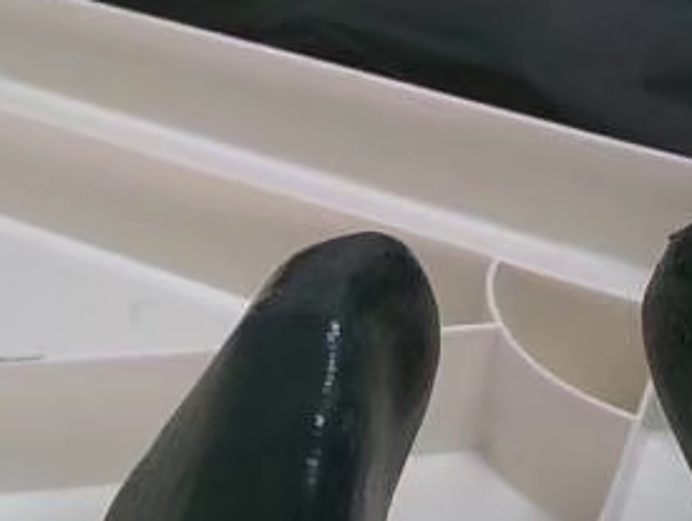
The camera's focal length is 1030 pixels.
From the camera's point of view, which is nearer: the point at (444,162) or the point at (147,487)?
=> The point at (147,487) is in front.
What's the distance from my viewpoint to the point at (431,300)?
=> Roughly 101 millimetres.
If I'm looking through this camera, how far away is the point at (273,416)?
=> Looks like 68 millimetres.
